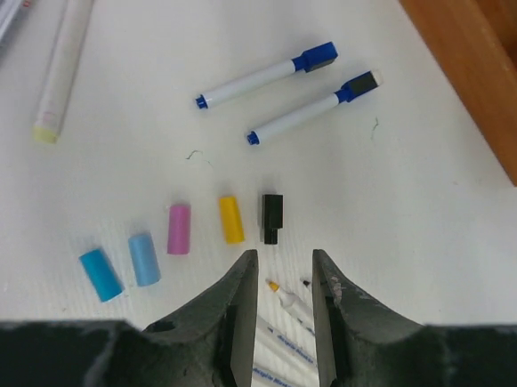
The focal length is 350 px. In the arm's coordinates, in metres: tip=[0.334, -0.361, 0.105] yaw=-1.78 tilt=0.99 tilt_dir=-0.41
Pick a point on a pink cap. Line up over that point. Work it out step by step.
Pink cap: pixel (179, 229)
Where the gripper would land: (248, 252)
Gap right in the image ≈ -0.044 m
Gap up in the image ≈ 0.016 m
Image right, in the arm's axes = (cos(yaw), sin(yaw)) = (cos(-1.78), sin(-1.78)) = (-0.208, -0.978)
Image up, in the arm's axes = (-sin(yaw), cos(yaw)) = (0.978, -0.208)
Move = gap right * image right + gap up * image up = -0.044 * (-0.208, -0.978) + 0.016 * (0.978, -0.208) = (0.025, 0.040) m
Goal = tip + move = (0.334, -0.361) + (0.025, 0.040) = (0.359, -0.321) m
Distance to move = sqrt(0.025^2 + 0.040^2) = 0.047 m
Lined up to begin with (within 0.02 m)? 0.047 >= 0.02, so no
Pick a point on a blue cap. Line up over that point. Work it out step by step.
Blue cap: pixel (98, 267)
Where the gripper would land: (248, 252)
Gap right in the image ≈ -0.090 m
Gap up in the image ≈ -0.007 m
Image right, in the arm's axes = (cos(yaw), sin(yaw)) = (cos(-1.78), sin(-1.78)) = (-0.208, -0.978)
Image up, in the arm's axes = (-sin(yaw), cos(yaw)) = (0.978, -0.208)
Move = gap right * image right + gap up * image up = -0.090 * (-0.208, -0.978) + (-0.007) * (0.978, -0.208) = (0.012, 0.089) m
Goal = tip + move = (0.334, -0.361) + (0.012, 0.089) = (0.346, -0.272) m
Distance to move = sqrt(0.012^2 + 0.089^2) = 0.090 m
Lined up to begin with (within 0.02 m)? 0.090 >= 0.02, so no
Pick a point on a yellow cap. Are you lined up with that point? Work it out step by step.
Yellow cap: pixel (232, 226)
Where the gripper would land: (248, 252)
Gap right in the image ≈ -0.012 m
Gap up in the image ≈ 0.018 m
Image right, in the arm's axes = (cos(yaw), sin(yaw)) = (cos(-1.78), sin(-1.78)) = (-0.208, -0.978)
Image up, in the arm's axes = (-sin(yaw), cos(yaw)) = (0.978, -0.208)
Move = gap right * image right + gap up * image up = -0.012 * (-0.208, -0.978) + 0.018 * (0.978, -0.208) = (0.020, 0.008) m
Goal = tip + move = (0.334, -0.361) + (0.020, 0.008) = (0.354, -0.353) m
Distance to move = sqrt(0.020^2 + 0.008^2) = 0.022 m
Lined up (within 0.02 m)? 0.022 >= 0.02, so no
